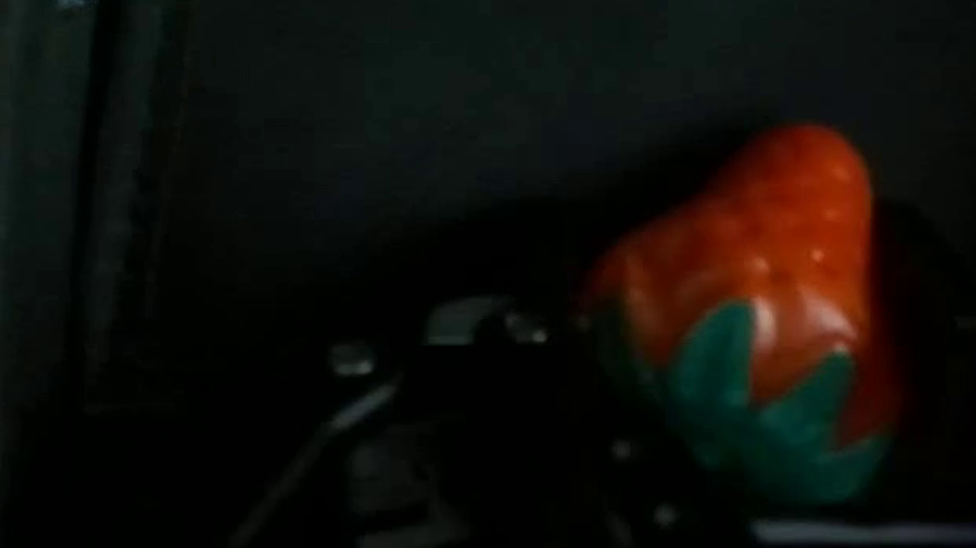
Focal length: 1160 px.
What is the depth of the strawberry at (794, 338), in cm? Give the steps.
Actual size: about 3.8 cm
Edges: (689, 200), (881, 453)
Size in pixels = sqrt((881 - 689)^2 + (453 - 200)^2) = 318 px
Depth = focal length * actual size / size in pixels = 1160 * 3.8 / 318 = 13.9 cm
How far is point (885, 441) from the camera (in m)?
0.14
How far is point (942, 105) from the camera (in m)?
0.19
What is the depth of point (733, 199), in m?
0.15
